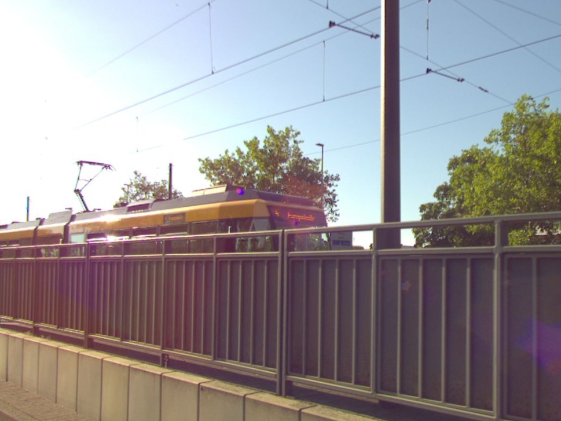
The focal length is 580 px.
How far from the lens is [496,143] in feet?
99.8

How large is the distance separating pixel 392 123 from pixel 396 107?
103 mm

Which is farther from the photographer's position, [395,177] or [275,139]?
[275,139]

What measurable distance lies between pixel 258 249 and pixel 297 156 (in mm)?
44331

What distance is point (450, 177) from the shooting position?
109 ft

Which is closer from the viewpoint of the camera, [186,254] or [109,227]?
[186,254]

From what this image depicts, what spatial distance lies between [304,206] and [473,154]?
18811 millimetres

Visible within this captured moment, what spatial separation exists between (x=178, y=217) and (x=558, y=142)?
64.6 feet

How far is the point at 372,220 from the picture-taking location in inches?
114

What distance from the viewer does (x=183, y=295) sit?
4.23m

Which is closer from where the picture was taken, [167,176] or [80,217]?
[80,217]

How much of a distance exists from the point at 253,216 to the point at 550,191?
1854 cm

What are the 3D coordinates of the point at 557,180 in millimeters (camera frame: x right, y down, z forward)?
(14473, -1558, 28853)

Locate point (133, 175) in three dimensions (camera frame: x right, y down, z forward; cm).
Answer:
(-1478, -336, 6161)

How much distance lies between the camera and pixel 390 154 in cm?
310

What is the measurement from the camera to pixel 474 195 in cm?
3387

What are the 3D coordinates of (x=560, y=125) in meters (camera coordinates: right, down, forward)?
(13.24, -3.95, 26.20)

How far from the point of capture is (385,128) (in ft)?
10.2

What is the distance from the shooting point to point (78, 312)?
5654 mm

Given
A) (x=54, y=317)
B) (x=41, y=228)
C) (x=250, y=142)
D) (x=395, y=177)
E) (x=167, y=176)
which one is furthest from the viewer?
(x=167, y=176)

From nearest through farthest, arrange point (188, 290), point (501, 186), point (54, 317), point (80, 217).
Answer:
point (188, 290), point (54, 317), point (80, 217), point (501, 186)

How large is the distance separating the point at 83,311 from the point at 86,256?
49 centimetres

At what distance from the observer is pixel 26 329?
7159mm
